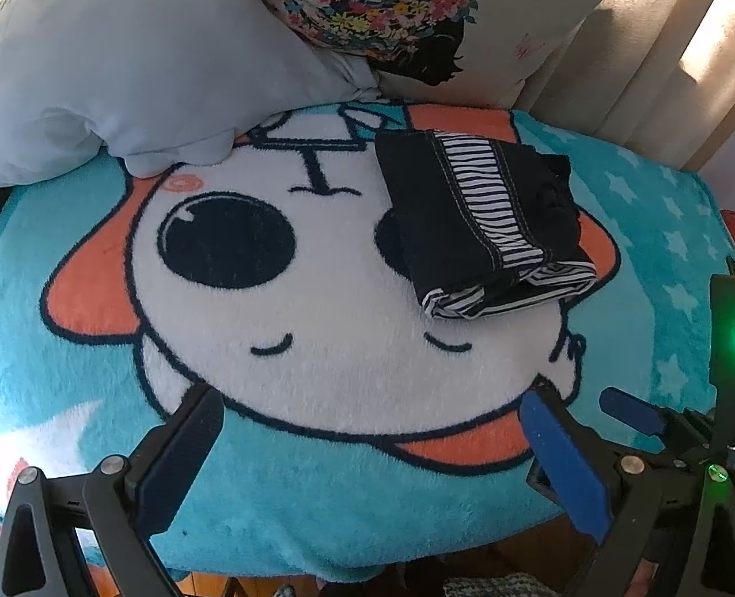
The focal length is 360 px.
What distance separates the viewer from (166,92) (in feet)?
0.68

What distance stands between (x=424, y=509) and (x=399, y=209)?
200 millimetres

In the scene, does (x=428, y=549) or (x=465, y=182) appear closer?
(x=428, y=549)

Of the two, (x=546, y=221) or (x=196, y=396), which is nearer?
(x=196, y=396)

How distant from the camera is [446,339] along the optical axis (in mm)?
230

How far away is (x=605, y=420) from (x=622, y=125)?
470mm

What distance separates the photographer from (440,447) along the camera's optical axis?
0.20m

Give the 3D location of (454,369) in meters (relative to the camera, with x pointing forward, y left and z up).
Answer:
(0.224, -0.056, -0.047)

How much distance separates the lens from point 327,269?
245 millimetres

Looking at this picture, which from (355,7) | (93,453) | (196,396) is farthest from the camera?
(355,7)

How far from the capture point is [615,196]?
0.35 meters

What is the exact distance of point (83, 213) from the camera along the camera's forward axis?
228mm

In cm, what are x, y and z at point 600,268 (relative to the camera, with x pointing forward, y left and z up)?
(29.3, -22.9, 2.7)

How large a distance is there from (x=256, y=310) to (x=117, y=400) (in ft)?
0.38

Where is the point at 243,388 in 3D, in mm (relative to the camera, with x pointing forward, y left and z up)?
(200, 74, -54)

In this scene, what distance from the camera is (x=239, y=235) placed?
246 mm

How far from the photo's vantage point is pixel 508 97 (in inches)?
13.35

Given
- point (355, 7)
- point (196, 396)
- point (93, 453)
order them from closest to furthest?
point (196, 396) → point (93, 453) → point (355, 7)

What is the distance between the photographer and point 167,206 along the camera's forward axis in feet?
0.81

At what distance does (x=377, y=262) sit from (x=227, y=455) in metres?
0.16

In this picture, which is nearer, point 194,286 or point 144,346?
point 144,346

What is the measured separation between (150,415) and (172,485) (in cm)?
14.0

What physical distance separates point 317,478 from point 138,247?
0.676 ft
